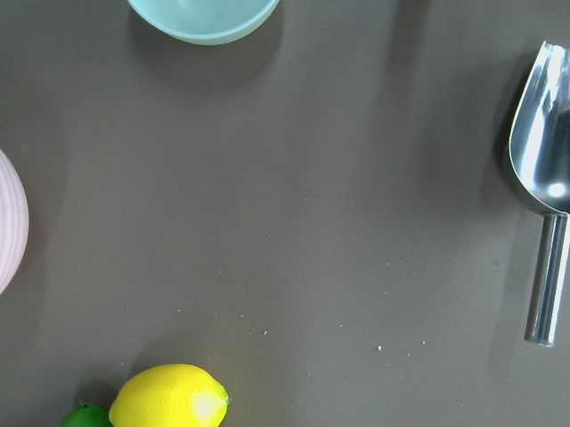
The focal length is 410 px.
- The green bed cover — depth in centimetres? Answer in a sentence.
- I don't see any green bed cover in this image.
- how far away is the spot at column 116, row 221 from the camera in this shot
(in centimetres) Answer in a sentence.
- Looking through the camera, the spot at column 116, row 221 is about 36.3 centimetres away.
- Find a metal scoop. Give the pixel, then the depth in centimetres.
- column 544, row 161, 32.7 centimetres
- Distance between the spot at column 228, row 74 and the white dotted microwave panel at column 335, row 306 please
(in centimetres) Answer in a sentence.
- This photo doesn't show any white dotted microwave panel.
